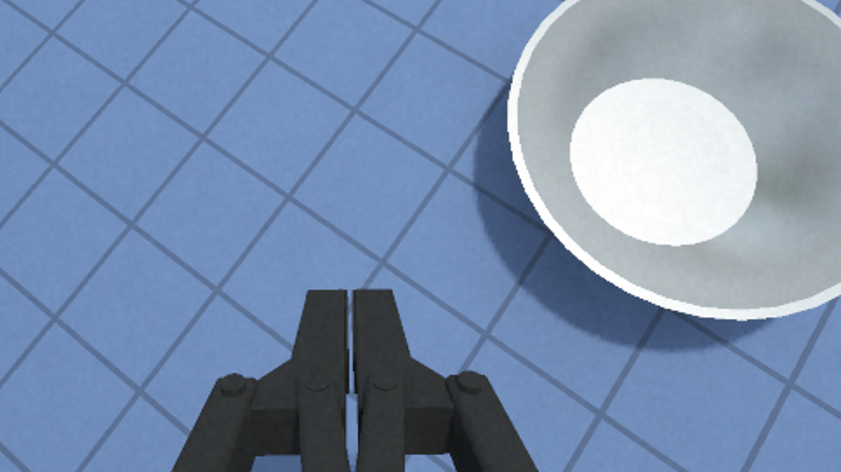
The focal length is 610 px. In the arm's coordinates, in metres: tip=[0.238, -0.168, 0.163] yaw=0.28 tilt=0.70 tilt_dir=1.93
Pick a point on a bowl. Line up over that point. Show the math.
Bowl: pixel (708, 141)
Going straight down, the gripper lands at: (366, 334)
Offset right in the picture: about 0.136 m
Offset up in the picture: about 0.071 m
Picture right, in the arm's axes = (cos(yaw), sin(yaw)) = (cos(0.28), sin(0.28)) = (0.961, 0.276)
Picture up, in the arm's axes = (-sin(yaw), cos(yaw)) = (-0.276, 0.961)
Move = offset right * picture right + offset up * picture up = 0.136 * (0.961, 0.276) + 0.071 * (-0.276, 0.961) = (0.111, 0.106) m
Goal = tip + move = (0.238, -0.168) + (0.111, 0.106) = (0.349, -0.062) m
Length of the move = sqrt(0.111^2 + 0.106^2) = 0.153 m
Lined up before the move (within 0.02 m)? 0.153 >= 0.02, so no
